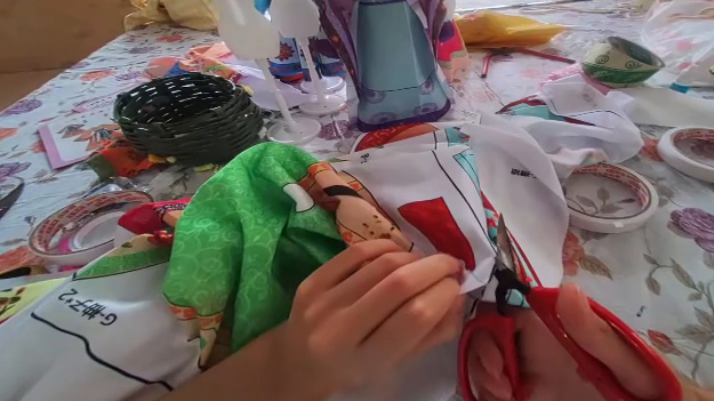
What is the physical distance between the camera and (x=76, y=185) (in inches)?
17.40

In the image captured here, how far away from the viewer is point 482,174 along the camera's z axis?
292 mm

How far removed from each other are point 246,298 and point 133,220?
10.7 centimetres

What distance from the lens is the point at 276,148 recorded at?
11.35 inches

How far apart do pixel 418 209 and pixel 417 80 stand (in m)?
0.205

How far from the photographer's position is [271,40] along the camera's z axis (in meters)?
0.333

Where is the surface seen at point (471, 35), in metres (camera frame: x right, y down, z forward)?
(0.193, -0.370, 0.539)

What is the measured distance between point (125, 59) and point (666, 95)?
87.5 cm

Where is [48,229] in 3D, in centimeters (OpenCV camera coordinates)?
(-24.7, 2.4, 37.8)

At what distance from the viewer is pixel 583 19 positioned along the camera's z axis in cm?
60.6

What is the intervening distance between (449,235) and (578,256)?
124 millimetres

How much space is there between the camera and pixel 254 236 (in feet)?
0.806

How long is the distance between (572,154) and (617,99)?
0.529 feet

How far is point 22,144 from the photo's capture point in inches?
20.55

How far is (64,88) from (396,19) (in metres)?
0.585

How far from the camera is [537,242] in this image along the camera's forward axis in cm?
26.7

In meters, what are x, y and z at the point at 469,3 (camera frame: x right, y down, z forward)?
(0.277, -0.658, 0.773)

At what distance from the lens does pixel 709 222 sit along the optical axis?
0.849ft
